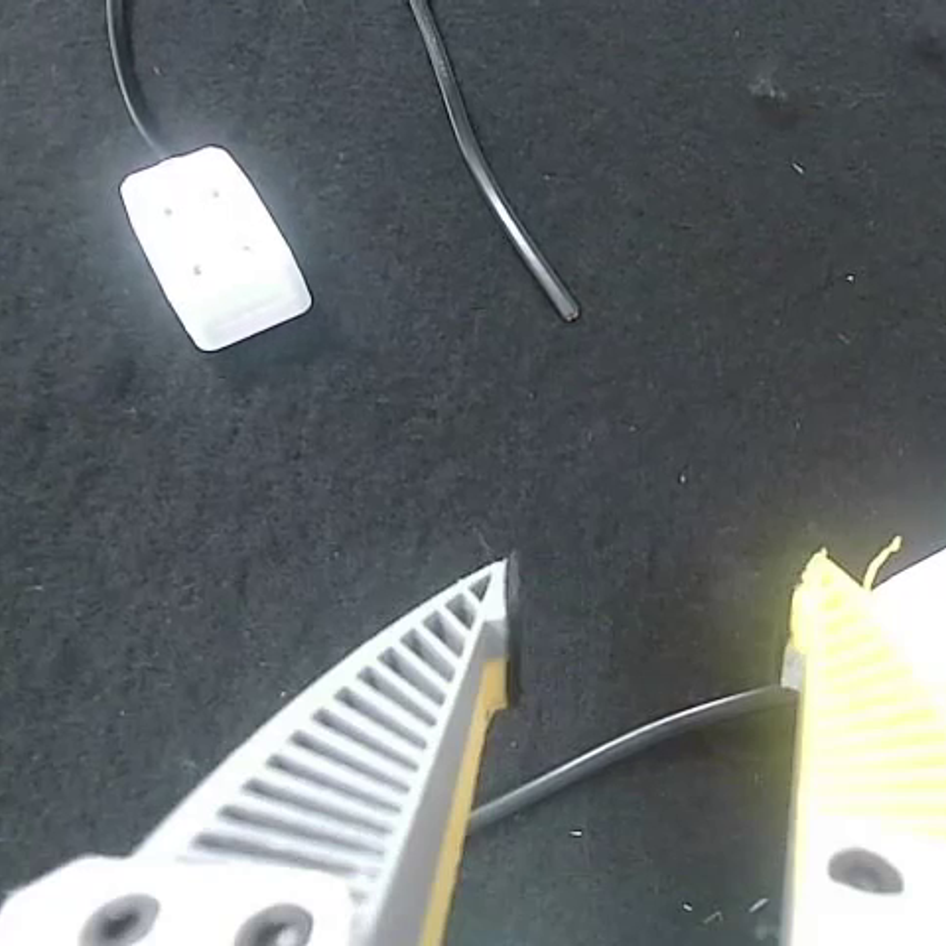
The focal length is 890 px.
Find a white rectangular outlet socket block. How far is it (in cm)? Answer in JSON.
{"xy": [219, 255], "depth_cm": 21.1}
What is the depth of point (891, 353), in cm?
23.6
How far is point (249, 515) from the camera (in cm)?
20.5
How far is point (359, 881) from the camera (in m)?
0.075
